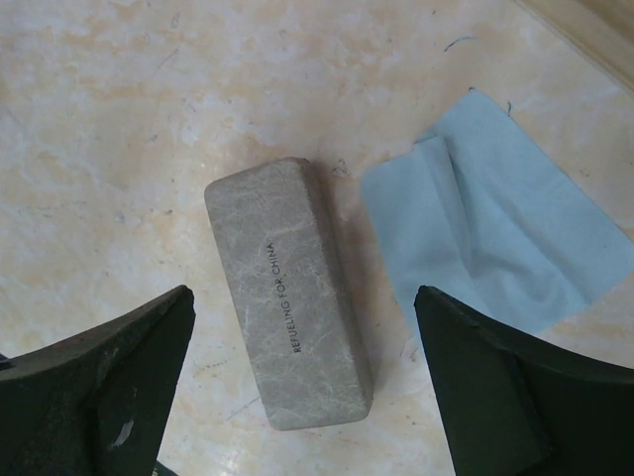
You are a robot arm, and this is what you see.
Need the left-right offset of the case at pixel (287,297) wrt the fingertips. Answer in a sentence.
The lateral move that lines the hand up with the case at pixel (287,297) is 1.3 centimetres left.
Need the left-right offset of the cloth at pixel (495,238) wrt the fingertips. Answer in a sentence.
The lateral move that lines the hand up with the cloth at pixel (495,238) is 10.9 centimetres right.
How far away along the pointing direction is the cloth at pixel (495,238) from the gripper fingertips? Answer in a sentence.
To be level with the cloth at pixel (495,238), the gripper must still advance 6.7 centimetres.
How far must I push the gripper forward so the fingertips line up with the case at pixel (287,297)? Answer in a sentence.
The approach-axis offset between the TCP and the case at pixel (287,297) is 4.1 centimetres.
